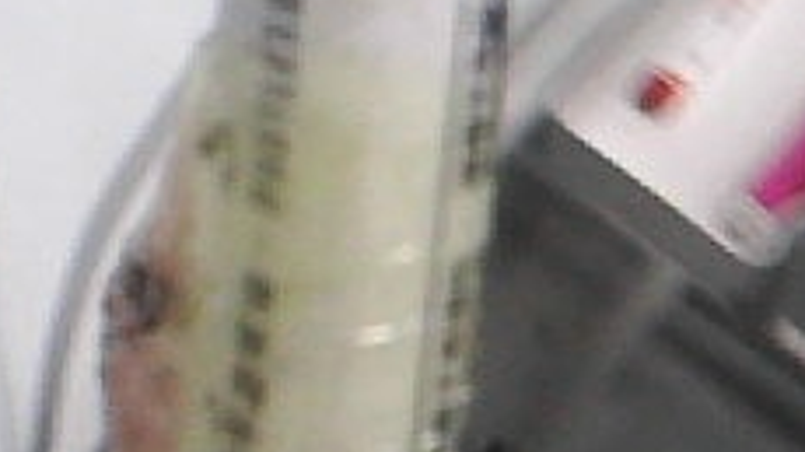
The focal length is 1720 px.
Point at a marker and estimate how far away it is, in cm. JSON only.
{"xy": [295, 303], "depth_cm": 8.3}
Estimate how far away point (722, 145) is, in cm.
57.6
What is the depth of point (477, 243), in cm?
8.6
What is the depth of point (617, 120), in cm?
57.1
